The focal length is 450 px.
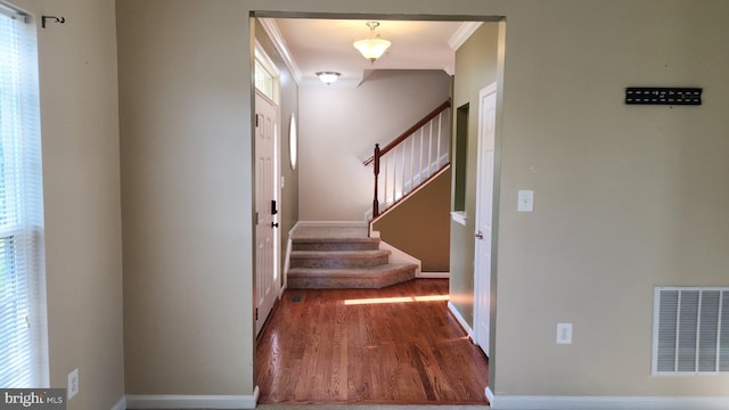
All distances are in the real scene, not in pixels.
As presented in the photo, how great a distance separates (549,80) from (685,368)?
1.86 metres

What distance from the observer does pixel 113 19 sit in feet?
7.96

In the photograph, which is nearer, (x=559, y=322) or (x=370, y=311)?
(x=559, y=322)

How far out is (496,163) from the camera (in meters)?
2.65

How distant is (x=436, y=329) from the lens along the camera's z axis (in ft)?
13.3

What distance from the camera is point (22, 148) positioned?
1.79m

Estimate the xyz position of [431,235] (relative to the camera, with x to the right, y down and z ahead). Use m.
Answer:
(0.89, 0.40, 6.03)

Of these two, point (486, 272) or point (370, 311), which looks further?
point (370, 311)

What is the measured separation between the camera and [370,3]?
2480mm

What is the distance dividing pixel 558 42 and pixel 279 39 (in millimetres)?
2558

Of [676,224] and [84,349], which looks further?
[676,224]

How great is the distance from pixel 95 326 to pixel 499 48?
2621 mm

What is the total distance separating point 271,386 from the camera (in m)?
2.92

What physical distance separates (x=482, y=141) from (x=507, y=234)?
114cm

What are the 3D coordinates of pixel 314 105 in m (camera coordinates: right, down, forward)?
(-0.77, -1.55, 7.05)

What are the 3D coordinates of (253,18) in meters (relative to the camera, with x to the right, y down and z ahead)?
(-0.62, -1.04, 2.53)

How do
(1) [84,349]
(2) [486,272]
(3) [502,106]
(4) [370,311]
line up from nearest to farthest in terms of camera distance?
1. (1) [84,349]
2. (3) [502,106]
3. (2) [486,272]
4. (4) [370,311]

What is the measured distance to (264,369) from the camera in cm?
317

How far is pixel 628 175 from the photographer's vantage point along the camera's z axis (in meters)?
2.61

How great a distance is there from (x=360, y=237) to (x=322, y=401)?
3.37 meters

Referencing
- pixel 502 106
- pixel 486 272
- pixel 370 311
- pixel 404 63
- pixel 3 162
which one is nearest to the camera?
pixel 3 162

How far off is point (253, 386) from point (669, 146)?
2764 millimetres

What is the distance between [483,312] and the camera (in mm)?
3498
